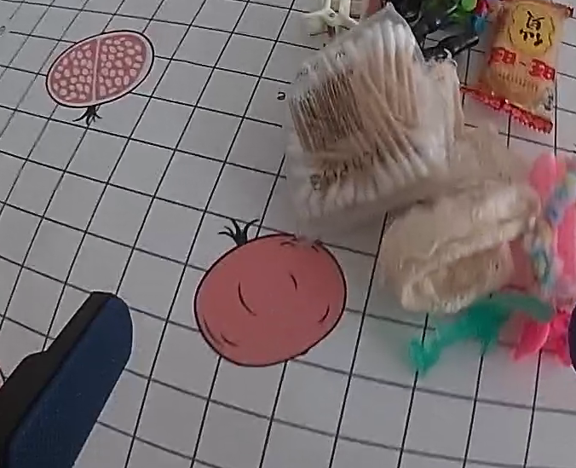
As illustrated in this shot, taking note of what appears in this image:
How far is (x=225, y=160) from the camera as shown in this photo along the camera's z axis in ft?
0.879

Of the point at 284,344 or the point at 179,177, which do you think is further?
the point at 179,177

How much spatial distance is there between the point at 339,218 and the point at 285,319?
53 millimetres

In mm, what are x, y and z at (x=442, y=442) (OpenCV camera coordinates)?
(64, 94, 211)

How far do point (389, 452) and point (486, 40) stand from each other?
0.763 feet

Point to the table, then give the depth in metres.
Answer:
(25,109), 0.286 metres

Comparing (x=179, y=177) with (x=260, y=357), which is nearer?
(x=260, y=357)

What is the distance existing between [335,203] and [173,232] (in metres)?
0.082

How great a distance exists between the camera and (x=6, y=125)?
283 millimetres

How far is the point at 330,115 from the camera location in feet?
0.718

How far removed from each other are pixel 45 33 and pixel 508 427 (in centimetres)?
35.7

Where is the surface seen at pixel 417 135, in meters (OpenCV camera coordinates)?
(0.052, -0.040, 0.205)

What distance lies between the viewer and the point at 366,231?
0.250 meters

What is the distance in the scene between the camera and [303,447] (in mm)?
214

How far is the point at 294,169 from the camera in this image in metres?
0.247

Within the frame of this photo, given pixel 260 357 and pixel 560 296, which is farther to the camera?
pixel 260 357

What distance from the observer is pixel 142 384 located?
226mm

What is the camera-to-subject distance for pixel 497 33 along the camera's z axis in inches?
10.44
